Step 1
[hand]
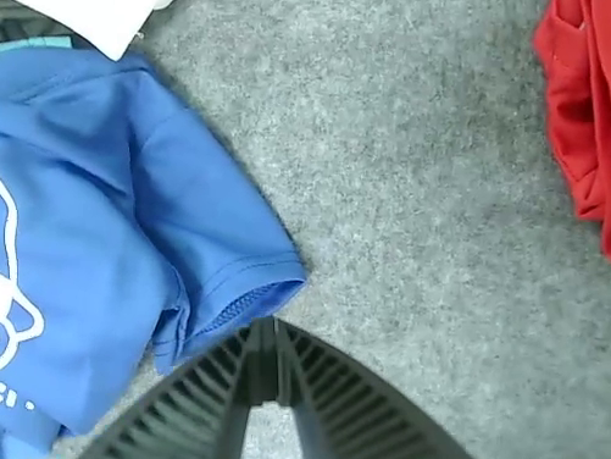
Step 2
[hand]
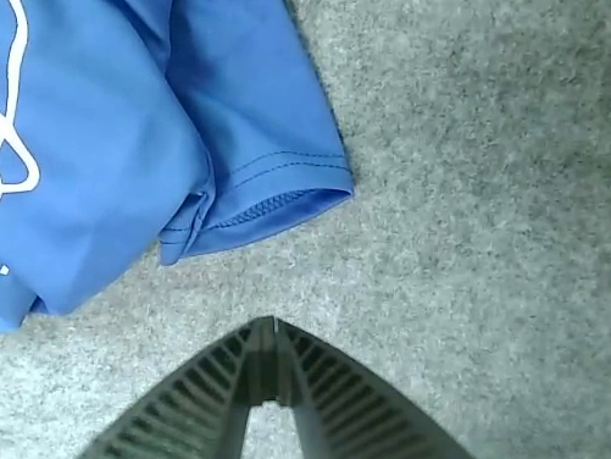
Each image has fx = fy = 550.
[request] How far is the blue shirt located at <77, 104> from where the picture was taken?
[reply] 0.188 m
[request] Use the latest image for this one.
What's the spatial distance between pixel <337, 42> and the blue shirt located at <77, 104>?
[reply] 0.102 m
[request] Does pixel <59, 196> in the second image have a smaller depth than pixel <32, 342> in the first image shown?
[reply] Yes
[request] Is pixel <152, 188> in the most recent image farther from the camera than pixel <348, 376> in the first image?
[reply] Yes
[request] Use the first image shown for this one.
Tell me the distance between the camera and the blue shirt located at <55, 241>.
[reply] 0.232 m
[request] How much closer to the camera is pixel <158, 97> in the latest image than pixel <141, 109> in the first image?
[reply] 0.070 m
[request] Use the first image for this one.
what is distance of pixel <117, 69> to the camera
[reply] 0.259 m
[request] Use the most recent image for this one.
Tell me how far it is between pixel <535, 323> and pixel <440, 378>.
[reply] 0.047 m
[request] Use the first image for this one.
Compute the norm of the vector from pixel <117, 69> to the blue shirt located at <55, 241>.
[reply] 0.085 m
